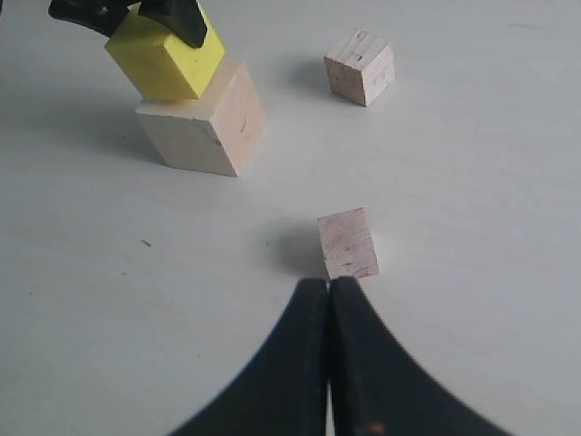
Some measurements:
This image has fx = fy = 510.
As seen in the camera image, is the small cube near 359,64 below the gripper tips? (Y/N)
N.
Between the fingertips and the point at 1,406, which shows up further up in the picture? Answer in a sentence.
In the picture, the fingertips appear further up.
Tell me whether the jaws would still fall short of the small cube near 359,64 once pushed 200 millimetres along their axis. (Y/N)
Y
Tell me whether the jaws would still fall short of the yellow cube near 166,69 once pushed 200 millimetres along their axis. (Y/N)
Y
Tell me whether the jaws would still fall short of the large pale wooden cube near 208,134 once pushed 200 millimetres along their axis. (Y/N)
Y
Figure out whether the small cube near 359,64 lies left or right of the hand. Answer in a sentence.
For alignment with the small cube near 359,64, the direction of travel is right.
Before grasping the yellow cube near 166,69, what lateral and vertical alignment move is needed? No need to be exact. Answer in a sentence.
Aiming the tool tip at the yellow cube near 166,69 without moving forward requires 123 millimetres to the left and 5 millimetres up.
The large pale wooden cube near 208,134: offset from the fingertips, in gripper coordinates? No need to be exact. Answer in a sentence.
The fingertips will meet the large pale wooden cube near 208,134 after a gripper-frame move of 97 millimetres to the left, 55 millimetres down and 341 millimetres forward.
